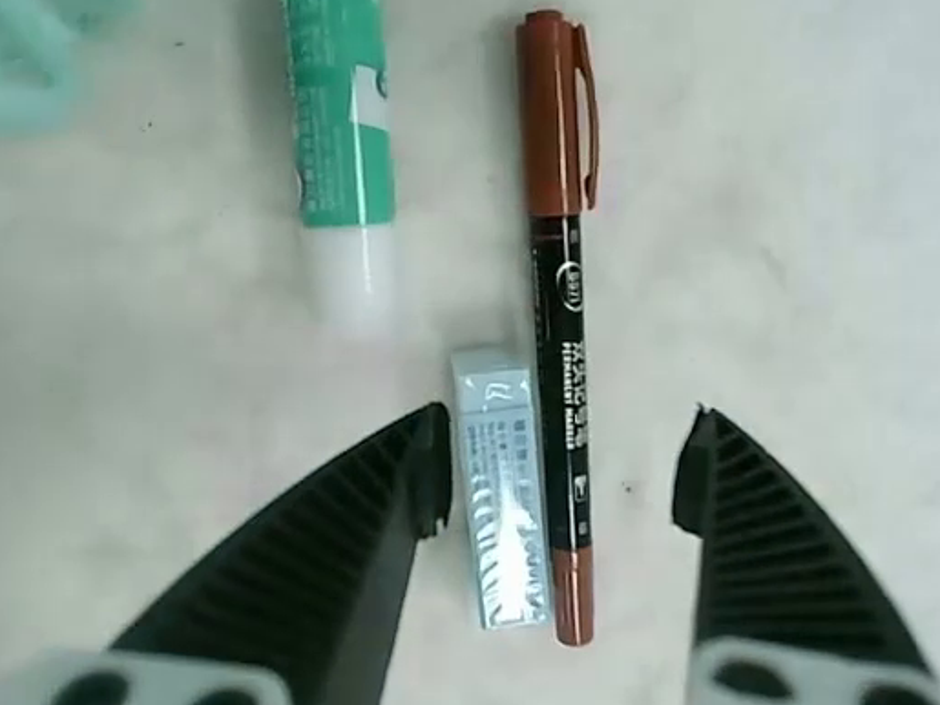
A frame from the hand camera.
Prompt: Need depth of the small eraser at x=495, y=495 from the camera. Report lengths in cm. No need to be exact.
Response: 18 cm.

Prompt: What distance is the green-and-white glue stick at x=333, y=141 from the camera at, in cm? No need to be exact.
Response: 16 cm.

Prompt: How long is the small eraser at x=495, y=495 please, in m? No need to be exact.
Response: 0.06 m.

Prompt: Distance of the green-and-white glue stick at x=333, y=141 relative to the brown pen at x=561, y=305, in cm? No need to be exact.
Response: 6 cm.

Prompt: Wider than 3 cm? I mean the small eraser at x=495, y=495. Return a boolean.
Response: False

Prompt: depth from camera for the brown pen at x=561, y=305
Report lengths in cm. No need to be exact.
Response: 18 cm.

